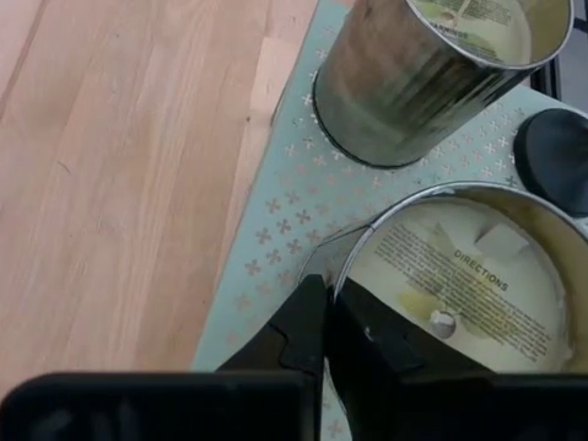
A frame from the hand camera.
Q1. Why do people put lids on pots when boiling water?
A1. A lid traps heat, so the water boils faster.

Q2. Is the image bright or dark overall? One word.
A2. Bright

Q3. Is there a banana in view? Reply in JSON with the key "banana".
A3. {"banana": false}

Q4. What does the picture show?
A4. A dark gripper is over a shiny round container with a printed label inside, next to a similar container on a pale green patterned surface beside a wooden one.

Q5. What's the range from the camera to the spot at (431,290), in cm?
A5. It's roughly 12.9 cm from the lens.

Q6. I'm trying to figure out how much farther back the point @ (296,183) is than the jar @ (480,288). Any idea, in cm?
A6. I'd say 7.2 cm.

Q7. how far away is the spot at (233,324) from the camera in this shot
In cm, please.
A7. Roughly 17.6 cm from the viewpoint.

